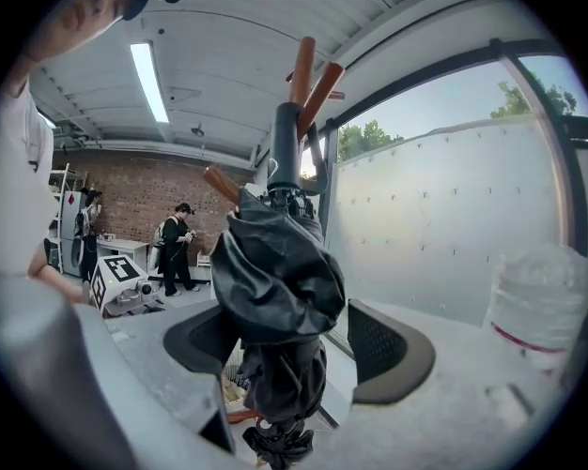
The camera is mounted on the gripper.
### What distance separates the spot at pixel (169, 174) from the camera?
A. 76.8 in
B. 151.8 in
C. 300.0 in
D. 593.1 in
A

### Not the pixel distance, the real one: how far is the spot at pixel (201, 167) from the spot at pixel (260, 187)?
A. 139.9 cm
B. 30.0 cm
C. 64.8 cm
A

